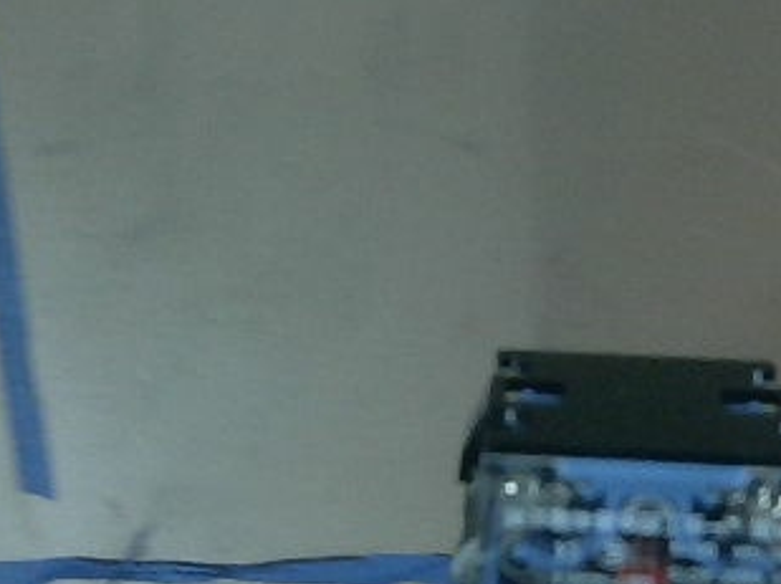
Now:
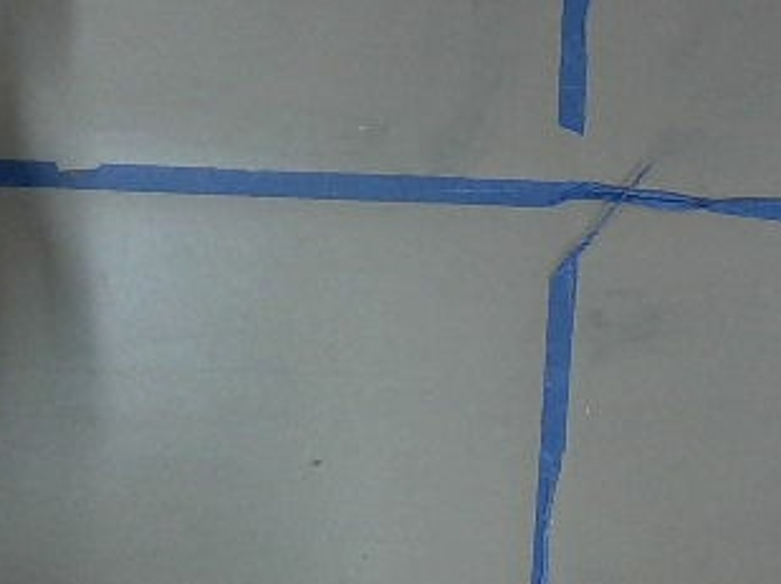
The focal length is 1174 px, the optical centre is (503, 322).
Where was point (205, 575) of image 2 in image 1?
out of view
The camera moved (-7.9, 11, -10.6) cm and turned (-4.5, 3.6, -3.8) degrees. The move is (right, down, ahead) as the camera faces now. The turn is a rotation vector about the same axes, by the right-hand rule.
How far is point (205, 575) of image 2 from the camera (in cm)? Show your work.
Same point in image 1: out of view, so can't triangulate
Estimated depth: about 46.5 cm
